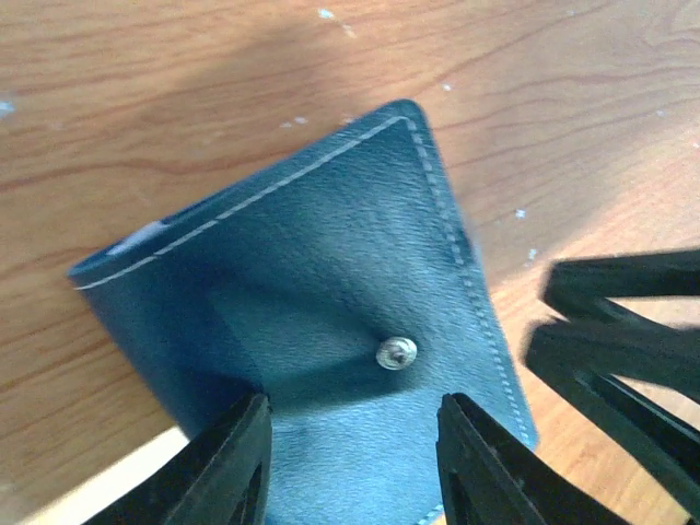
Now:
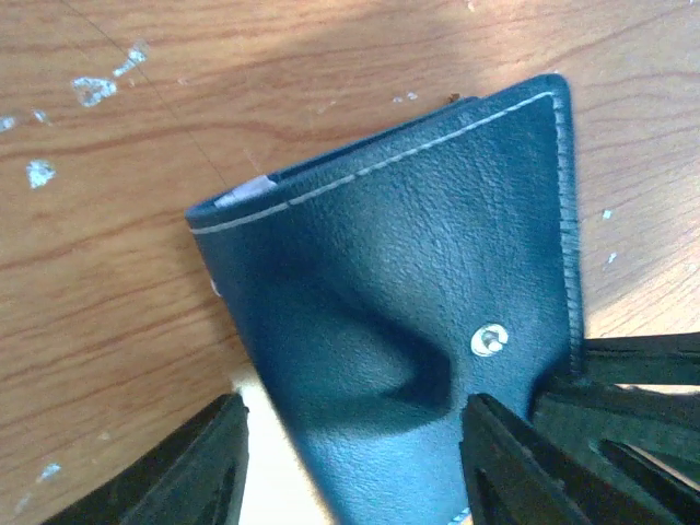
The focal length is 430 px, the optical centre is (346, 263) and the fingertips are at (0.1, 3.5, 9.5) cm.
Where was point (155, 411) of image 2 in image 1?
[61, 455]
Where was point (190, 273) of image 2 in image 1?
[84, 313]
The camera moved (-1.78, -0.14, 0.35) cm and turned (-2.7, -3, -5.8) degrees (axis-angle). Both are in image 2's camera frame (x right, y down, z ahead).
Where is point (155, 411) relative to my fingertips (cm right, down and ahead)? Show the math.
In image 1: (61, 455)
Lens distortion: small
Without the rotation = (61, 455) rotated by (2.7, 3, 5.8) degrees = (81, 398)
Disparity in x = 81 - 155 = -74 px
Pixels from centre = 81 - 346 = -265 px
Depth = (focal length * move right - pixels from centre * move ahead) / disparity = (430 * (-1.78) - (-265) * 0.35) / (-74) = (-765.4 - (-92.75)) / (-74) = -672.65 / (-74) = 9.1 cm
Right of the camera = (x - centre x) * depth / focal length = (155 - 346) * 9.1 / 430 = -4.0 cm
Down from the camera = (y - centre y) * depth / focal length = (411 - 263) * 9.1 / 430 = 3.1 cm
From the fingertips = (right, down, depth) - fingertips = (-4.0, 3.1, 9.1) - (0.1, 3.5, 9.5) = (-4.1, -0.4, -0.4) cm
Is that point where the fingertips would close? maybe
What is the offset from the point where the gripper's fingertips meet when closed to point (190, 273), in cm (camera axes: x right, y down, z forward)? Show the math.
In image 1: (84, 313)
Lens distortion: small
Without the rotation = (84, 313) rotated by (2.7, 3, 5.8) degrees = (112, 267)
Disparity in x = 112 - 190 = -78 px
Pixels from centre = 112 - 346 = -234 px
Depth = (focal length * move right - pixels from centre * move ahead) / disparity = (430 * (-1.78) - (-234) * 0.35) / (-78) = (-765.4 - (-81.9)) / (-78) = -683.5 / (-78) = 8.8 cm
Right of the camera = (x - centre x) * depth / focal length = (190 - 346) * 8.8 / 430 = -3.2 cm
Down from the camera = (y - centre y) * depth / focal length = (273 - 263) * 8.8 / 430 = 0.2 cm
From the fingertips = (right, down, depth) - fingertips = (-3.2, 0.2, 8.8) - (0.1, 3.5, 9.5) = (-3.3, -3.3, -0.7) cm
Is that point where the fingertips would close? no
